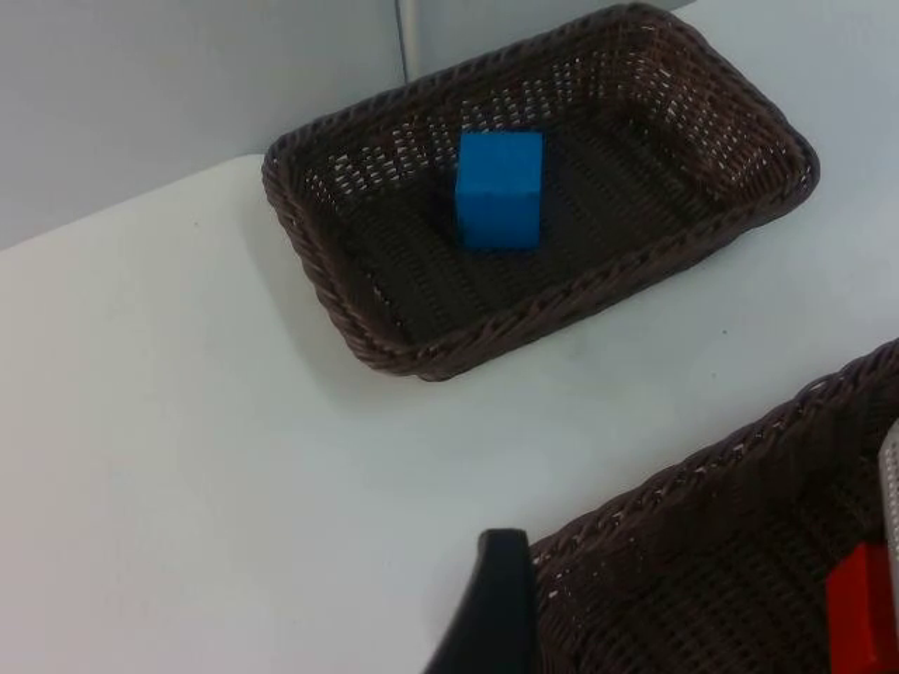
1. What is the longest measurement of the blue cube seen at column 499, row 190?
It's about 70mm long.
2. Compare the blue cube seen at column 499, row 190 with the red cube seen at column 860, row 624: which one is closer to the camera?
The red cube is the nearer one.
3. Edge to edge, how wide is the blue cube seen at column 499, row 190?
49mm
